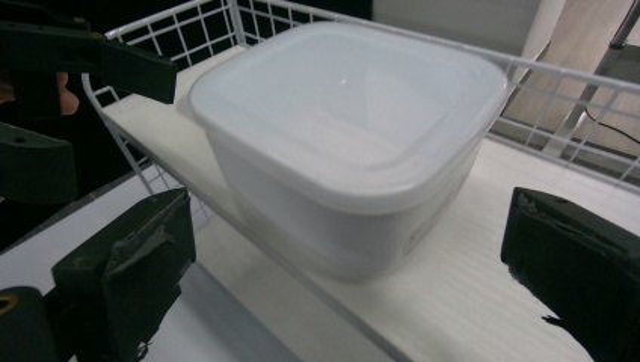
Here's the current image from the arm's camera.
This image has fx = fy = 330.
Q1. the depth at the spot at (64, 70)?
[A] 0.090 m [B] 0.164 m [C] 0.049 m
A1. B

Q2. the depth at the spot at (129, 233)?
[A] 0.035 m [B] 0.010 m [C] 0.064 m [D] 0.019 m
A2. C

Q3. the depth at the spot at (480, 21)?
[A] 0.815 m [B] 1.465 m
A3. B

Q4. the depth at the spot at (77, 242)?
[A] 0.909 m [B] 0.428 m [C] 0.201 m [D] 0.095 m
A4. B

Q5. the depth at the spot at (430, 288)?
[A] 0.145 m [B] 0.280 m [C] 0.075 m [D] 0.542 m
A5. A

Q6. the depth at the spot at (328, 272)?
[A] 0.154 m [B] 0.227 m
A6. A

